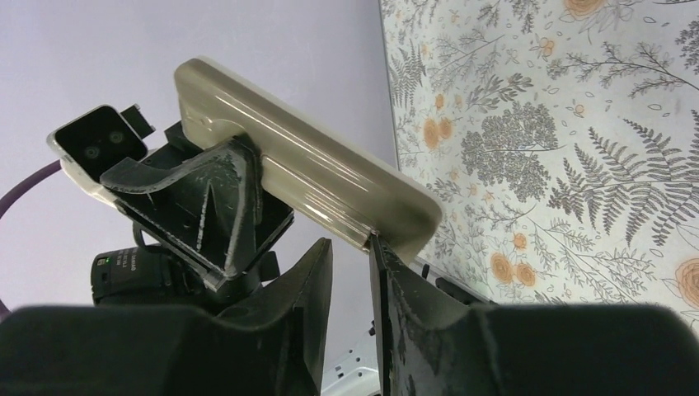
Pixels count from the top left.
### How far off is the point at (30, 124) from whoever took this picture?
0.562 m.

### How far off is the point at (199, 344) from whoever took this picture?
0.035 m.

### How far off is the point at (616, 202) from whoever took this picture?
0.291 m.

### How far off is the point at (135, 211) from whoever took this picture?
0.208 m.

